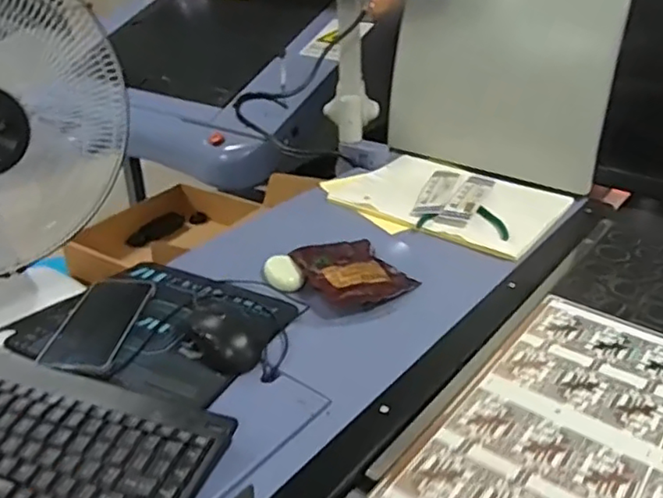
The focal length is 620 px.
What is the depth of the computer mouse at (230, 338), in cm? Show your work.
Edge pixels: (190, 337), (262, 337)
True span across the view ≈ 7.5 cm
Span in pixels = 262 - 190 = 72 px
Depth = focal length * true span / span in pixels = 620 * 7.5 / 72 = 64.6 cm
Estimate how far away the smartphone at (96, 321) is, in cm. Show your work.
Edge pixels: (35, 360), (154, 283)
True span across the view ≈ 15.4 cm
Span in pixels = sqrt((154 - 35)^2 + (360 - 283)^2) = 142 px
Depth = focal length * true span / span in pixels = 620 * 15.4 / 142 = 67.2 cm
